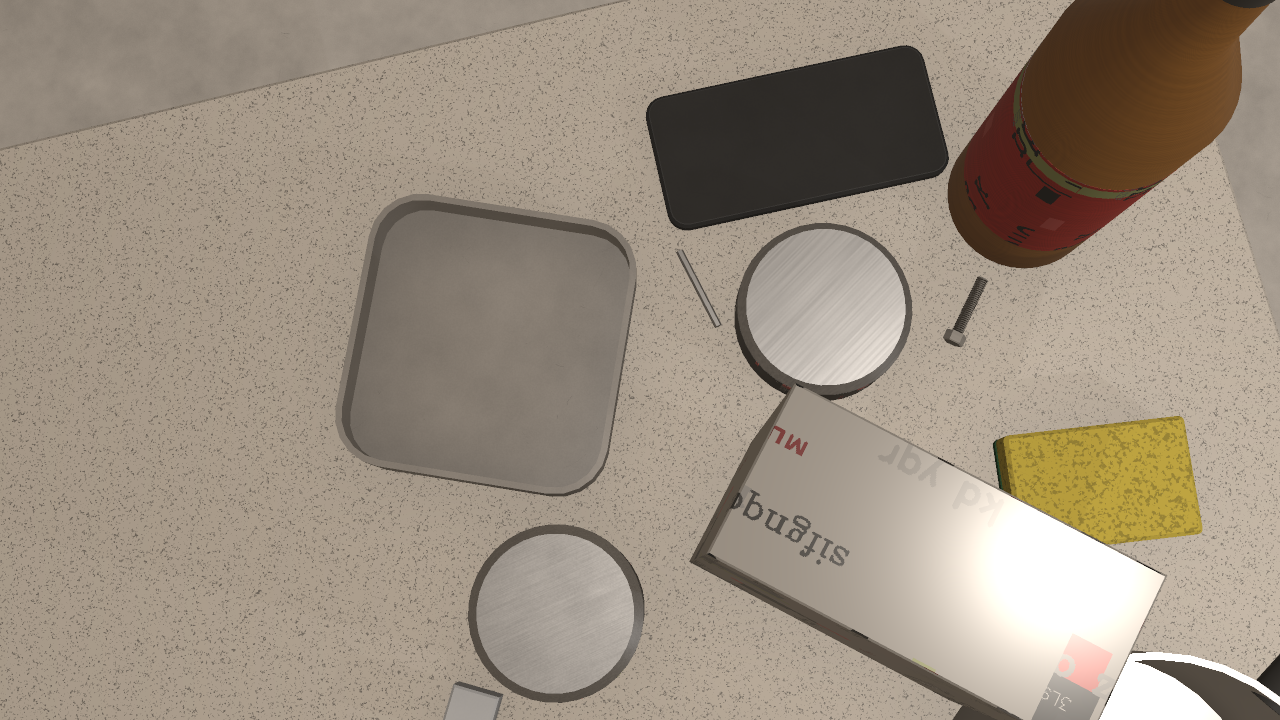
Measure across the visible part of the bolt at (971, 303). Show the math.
Actual size ≈ 3.8 cm
Opposite edges: (951, 344), (984, 278)
Size in pixels = sqrt((984 - 951)^2 + (344 - 278)^2) = 74 px
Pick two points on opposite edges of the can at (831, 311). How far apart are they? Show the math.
Actual size ≈ 8.5 cm
Opposite edges: (736, 297), (910, 323)
Size in pixels = sqrt((910 - 736)^2 + (323 - 297)^2) = 176 px
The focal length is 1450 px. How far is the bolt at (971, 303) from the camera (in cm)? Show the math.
Distance from the camera = focal length * actual size / size in pixels = 1450 * 3.8 / 74 = 74.5 cm
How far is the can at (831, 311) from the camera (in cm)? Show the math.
Distance from the camera = focal length * actual size / size in pixels = 1450 * 8.5 / 176 = 70.0 cm
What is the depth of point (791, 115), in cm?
74.3
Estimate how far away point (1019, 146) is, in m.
0.61
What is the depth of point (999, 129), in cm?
63.4
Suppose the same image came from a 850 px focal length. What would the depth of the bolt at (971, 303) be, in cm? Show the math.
Distance from the camera = focal length * actual size / size in pixels = 850 * 3.8 / 74 = 43.6 cm
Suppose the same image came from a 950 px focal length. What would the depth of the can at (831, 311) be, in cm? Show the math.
Distance from the camera = focal length * actual size / size in pixels = 950 * 8.5 / 176 = 45.9 cm
